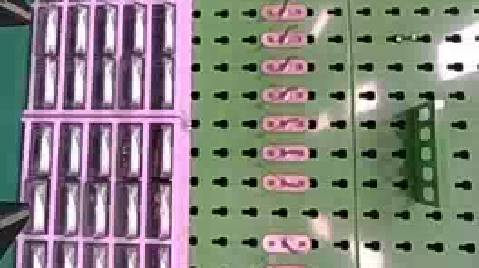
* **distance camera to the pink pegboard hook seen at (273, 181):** 66 centimetres
